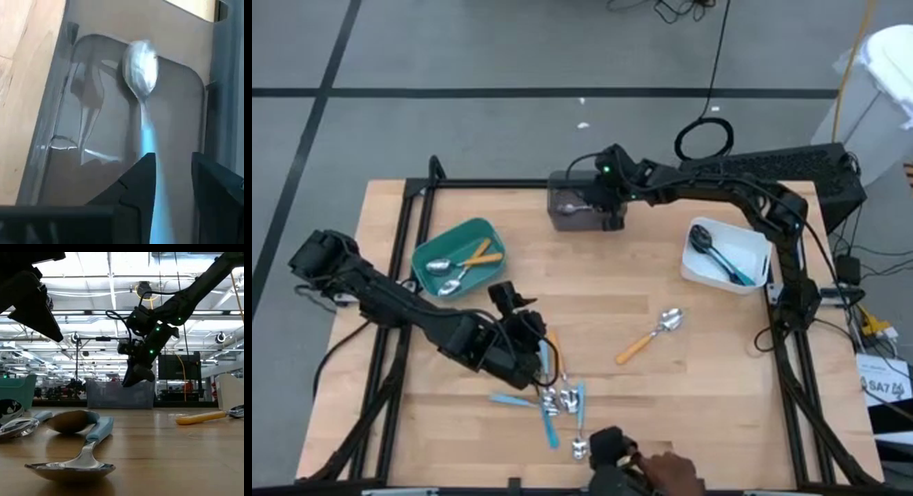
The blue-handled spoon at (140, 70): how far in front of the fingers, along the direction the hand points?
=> Looks like 7.4 cm.
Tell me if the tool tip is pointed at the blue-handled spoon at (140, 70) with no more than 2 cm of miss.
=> No.
